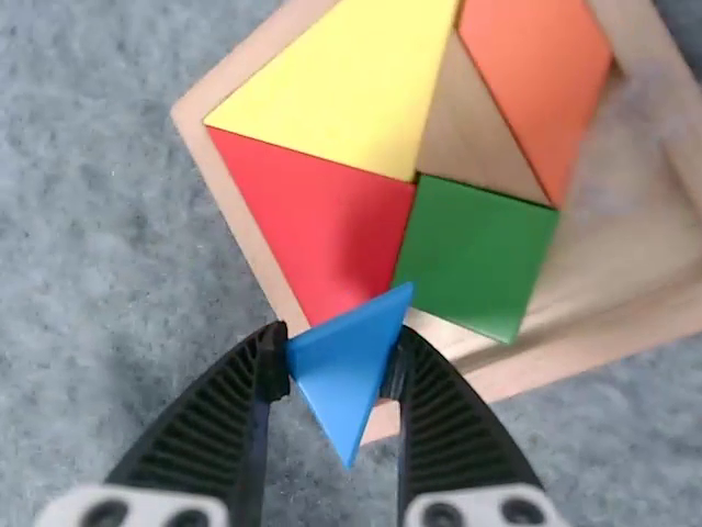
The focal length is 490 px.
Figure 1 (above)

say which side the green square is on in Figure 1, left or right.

right

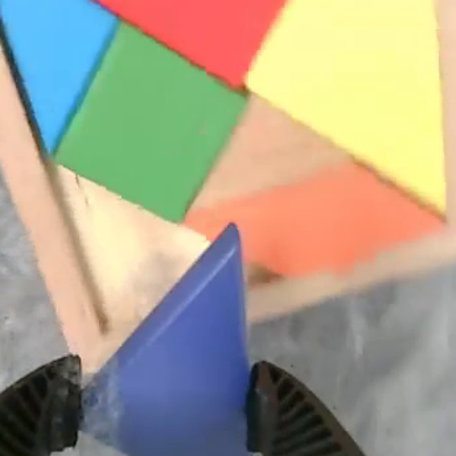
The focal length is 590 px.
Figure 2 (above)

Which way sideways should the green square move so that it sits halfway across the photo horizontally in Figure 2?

right

